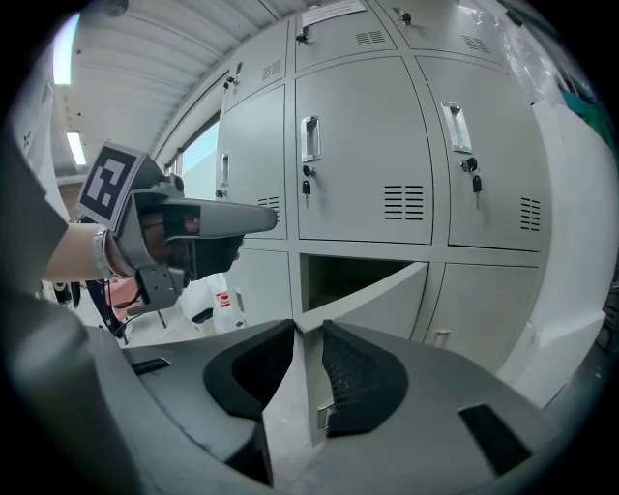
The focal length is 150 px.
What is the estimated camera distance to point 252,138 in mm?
326

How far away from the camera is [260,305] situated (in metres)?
0.421

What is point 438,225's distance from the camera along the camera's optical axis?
0.198 metres

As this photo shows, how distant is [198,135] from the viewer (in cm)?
164.5

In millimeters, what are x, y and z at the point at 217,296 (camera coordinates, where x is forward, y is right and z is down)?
(943, -681, 362)

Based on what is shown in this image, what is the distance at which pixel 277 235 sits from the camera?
34.4cm

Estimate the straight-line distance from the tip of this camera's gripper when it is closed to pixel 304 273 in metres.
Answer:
0.234

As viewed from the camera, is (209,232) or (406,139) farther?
(406,139)

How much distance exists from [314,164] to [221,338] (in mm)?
307

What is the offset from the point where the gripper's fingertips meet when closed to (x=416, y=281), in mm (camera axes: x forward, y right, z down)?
(79, 166, -2)

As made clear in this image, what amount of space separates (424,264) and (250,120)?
54.2cm

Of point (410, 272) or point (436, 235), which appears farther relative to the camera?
point (436, 235)

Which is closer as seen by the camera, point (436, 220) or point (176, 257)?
point (176, 257)

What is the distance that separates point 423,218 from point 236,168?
47.0 cm

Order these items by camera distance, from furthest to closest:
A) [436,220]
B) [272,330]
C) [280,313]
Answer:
[280,313] → [436,220] → [272,330]

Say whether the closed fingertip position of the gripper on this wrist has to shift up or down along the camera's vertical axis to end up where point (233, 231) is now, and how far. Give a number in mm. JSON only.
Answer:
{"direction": "up", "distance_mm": 67}

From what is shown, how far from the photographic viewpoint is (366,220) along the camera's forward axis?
0.828 feet

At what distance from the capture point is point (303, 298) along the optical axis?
35.0 cm

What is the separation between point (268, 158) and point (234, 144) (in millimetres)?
162

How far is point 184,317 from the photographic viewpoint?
3.847ft

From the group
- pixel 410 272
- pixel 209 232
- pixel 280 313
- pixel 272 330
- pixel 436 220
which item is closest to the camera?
pixel 272 330

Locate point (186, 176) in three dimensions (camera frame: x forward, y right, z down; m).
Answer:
(1.924, -2.129, -1.228)

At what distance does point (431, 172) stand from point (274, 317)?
0.508m

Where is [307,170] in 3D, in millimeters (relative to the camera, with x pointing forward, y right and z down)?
(259, -5, -147)

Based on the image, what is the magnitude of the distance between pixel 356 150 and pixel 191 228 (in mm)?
281

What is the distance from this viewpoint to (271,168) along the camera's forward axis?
0.318 metres

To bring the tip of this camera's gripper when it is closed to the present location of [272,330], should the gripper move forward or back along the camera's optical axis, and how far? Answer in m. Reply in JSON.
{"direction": "back", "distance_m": 0.021}
